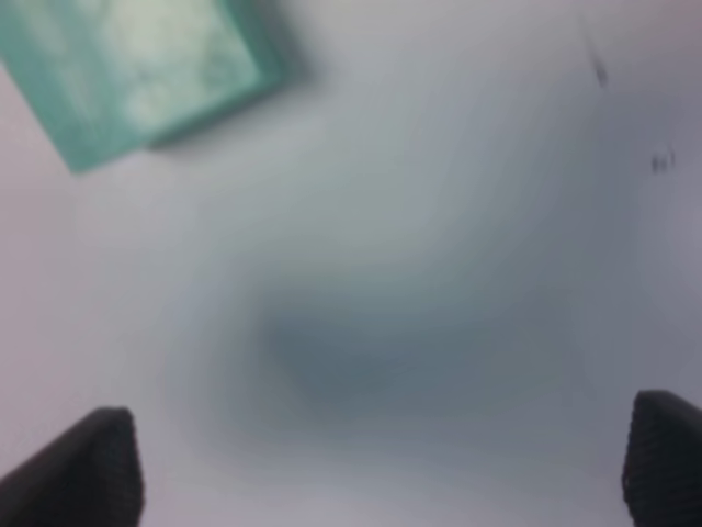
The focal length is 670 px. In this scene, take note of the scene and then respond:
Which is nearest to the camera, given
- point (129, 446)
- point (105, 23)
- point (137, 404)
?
point (129, 446)

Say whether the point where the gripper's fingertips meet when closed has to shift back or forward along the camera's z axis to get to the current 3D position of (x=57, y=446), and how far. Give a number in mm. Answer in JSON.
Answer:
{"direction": "back", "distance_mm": 19}

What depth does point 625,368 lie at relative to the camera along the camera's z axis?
6.78 inches

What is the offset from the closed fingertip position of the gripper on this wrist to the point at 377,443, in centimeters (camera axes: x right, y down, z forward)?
(0.4, 1.7, 5.6)

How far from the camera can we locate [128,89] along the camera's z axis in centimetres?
14.8

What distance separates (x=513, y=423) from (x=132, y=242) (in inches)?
4.20

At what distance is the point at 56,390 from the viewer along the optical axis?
169mm

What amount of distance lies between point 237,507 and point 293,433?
2.7cm

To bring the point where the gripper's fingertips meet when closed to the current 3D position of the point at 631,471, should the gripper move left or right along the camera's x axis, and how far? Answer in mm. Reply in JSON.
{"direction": "right", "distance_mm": 46}

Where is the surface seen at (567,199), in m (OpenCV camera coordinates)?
(0.051, -0.015, 0.159)

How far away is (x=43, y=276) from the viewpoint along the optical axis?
16.0 cm

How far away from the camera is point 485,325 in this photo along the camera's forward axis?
6.60 inches

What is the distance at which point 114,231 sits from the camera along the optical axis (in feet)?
0.517

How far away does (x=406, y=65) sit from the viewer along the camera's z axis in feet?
0.487

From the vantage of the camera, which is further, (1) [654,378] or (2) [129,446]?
(1) [654,378]

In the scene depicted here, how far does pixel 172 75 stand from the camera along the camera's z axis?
0.484 ft

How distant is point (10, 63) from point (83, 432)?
0.087 meters

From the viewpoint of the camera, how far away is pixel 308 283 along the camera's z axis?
0.534 feet

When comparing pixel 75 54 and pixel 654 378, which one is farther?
pixel 654 378

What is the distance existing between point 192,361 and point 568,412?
0.098 m

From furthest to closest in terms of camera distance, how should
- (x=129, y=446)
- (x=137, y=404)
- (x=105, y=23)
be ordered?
(x=137, y=404)
(x=105, y=23)
(x=129, y=446)

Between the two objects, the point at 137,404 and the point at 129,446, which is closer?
the point at 129,446

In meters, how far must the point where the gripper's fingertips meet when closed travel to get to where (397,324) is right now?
0.050

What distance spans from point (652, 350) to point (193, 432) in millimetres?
119

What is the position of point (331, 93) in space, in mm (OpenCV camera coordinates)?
(-5, -38, 150)

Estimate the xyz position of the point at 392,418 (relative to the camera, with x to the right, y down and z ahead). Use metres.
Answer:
(0.010, 0.040, 0.174)

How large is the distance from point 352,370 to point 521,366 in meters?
0.043
